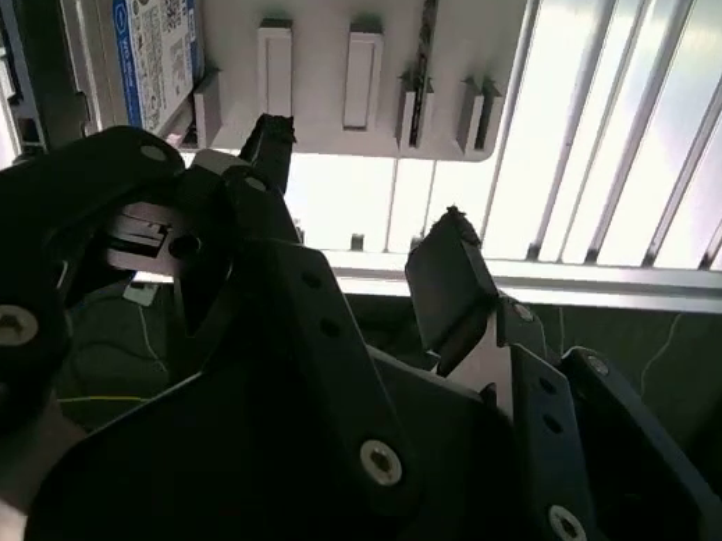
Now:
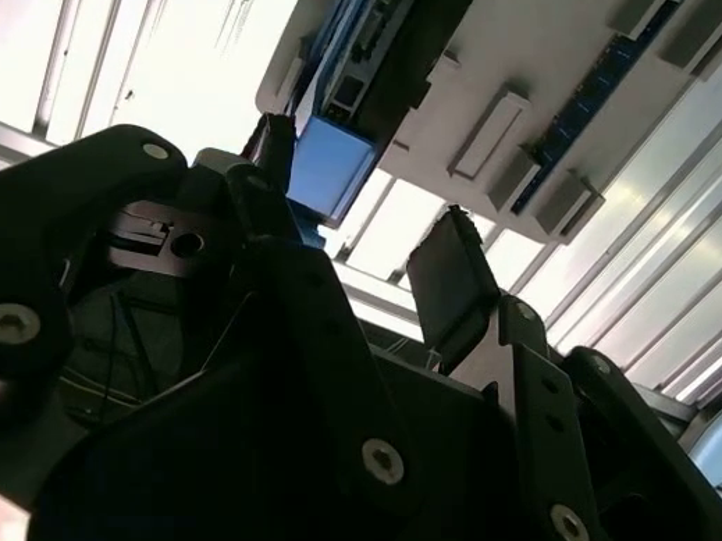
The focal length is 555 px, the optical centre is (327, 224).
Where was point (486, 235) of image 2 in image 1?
[424, 174]
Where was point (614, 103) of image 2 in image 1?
out of view
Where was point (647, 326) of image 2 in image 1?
[653, 203]
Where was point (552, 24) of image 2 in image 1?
out of view
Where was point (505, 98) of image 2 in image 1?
[351, 40]
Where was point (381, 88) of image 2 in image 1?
[53, 118]
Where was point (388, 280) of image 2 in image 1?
[354, 248]
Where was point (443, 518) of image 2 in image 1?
on the gripper
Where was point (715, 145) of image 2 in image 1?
out of view
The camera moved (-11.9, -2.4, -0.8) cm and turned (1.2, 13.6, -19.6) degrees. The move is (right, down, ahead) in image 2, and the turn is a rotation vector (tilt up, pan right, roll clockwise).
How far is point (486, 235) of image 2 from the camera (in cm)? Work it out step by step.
Match in image 1: (424, 174)
Lens distortion: small
Corrected for the turn = (424, 174) rotated by (-1.2, -13.6, 19.6) degrees = (303, 199)
Parallax in x = 303 − 486 = -183 px
Pixels from centre = 303 − 327 = -24 px
Depth = (focal length × move right − pixels from centre × move ahead) / parallax = (555 × (-11.9) − (-24) × (-0.8)) / (-183) = (-6604.5 − 19.2) / (-183) = -6623.7 / (-183) = 36.2 cm
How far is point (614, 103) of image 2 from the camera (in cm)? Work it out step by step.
Match in image 1: out of view, so can't triangulate
Depth by eye ≈ 30.5 cm
